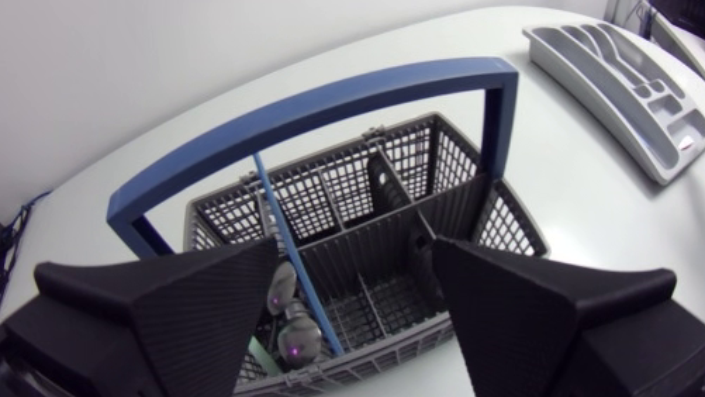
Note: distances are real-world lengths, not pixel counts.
Measured point to point, pixel (194, 57) and pixel (441, 218) are 49.5 cm apart.
The camera sees pixel (194, 57) at a depth of 47.1 cm.
Checking pixel (376, 97) against pixel (185, 192), the one with less depth is pixel (376, 97).
Measured point to point, pixel (380, 113) and pixel (208, 133) are 34.7 cm apart.
Depth comparison of pixel (310, 45) and pixel (441, 218): the farther is pixel (310, 45).
From the lens, pixel (380, 113) is about 43.6 cm away.
Pixel (208, 133) has a depth from the camera of 11.7 cm.
